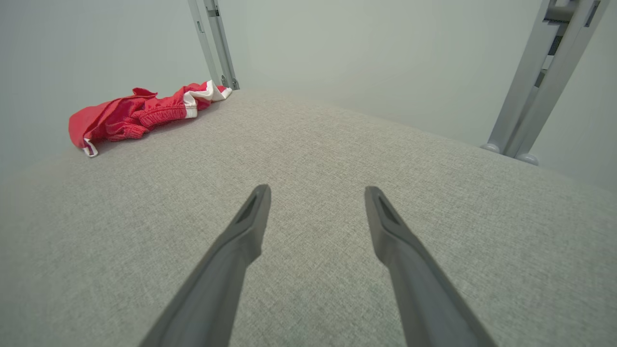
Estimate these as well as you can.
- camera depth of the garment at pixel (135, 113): 34 cm
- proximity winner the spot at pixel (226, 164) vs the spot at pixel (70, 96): the spot at pixel (226, 164)
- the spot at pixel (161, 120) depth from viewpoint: 34 cm
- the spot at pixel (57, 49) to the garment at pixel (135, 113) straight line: 54 cm
